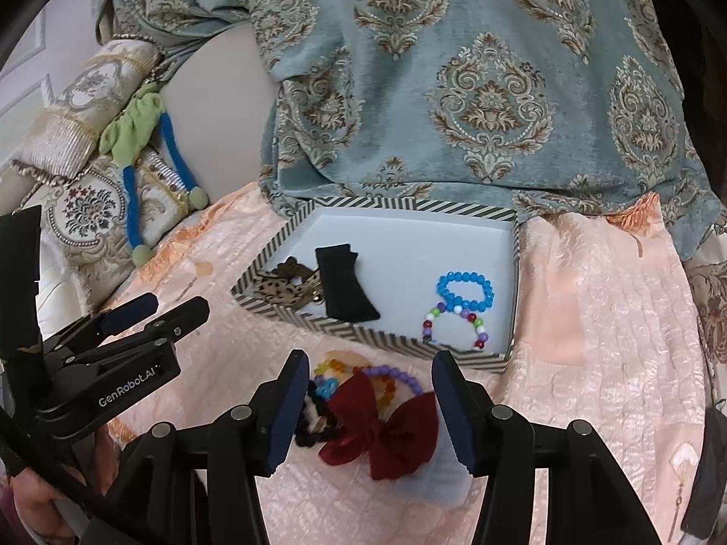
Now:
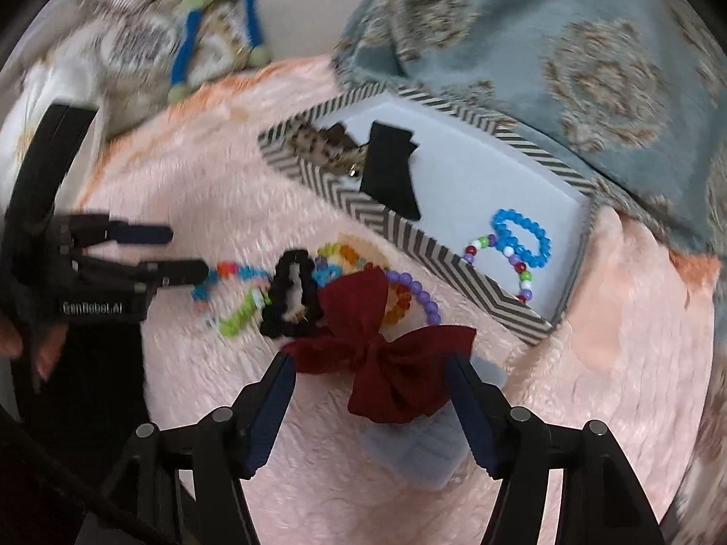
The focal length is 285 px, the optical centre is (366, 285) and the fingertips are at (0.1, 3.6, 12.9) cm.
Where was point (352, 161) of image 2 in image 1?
[312, 288]
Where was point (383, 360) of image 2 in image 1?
[385, 436]
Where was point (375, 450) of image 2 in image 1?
[407, 494]
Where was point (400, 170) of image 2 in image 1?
[350, 283]
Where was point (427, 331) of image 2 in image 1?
[414, 400]
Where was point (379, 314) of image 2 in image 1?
[373, 403]
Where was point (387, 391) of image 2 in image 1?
[394, 456]
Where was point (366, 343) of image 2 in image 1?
[370, 428]
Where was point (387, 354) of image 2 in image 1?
[387, 430]
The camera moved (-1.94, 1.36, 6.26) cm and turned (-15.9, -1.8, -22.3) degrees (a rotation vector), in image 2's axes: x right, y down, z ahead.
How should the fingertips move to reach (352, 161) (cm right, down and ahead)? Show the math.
Same point in image 1: (312, 288)
Lens distortion: too large to triangulate
Depth ≈ 26.6 cm
Right of the camera ≈ -1.4 cm
Down from the camera ≈ -12.4 cm
Offset = (right, down, depth) - fingertips = (-1.4, -12.4, 26.6) - (0.1, 3.6, 12.9) = (-1.5, -16.0, 13.7) cm
Would closing now pinch that exact spot? no
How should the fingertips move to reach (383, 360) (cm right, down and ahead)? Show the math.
Same point in image 1: (385, 436)
Lens distortion: too large to triangulate
Depth ≈ 13.2 cm
Right of the camera = (x - centre x) × depth / focal length = (383 - 366) × 13.2 / 285 = 0.8 cm
Down from the camera = (y - centre y) × depth / focal length = (360 - 285) × 13.2 / 285 = 3.5 cm
Offset = (right, down, depth) - fingertips = (0.8, 3.5, 13.2) - (0.1, 3.6, 12.9) = (0.7, -0.1, 0.3) cm
Would closing now pinch that exact spot? yes
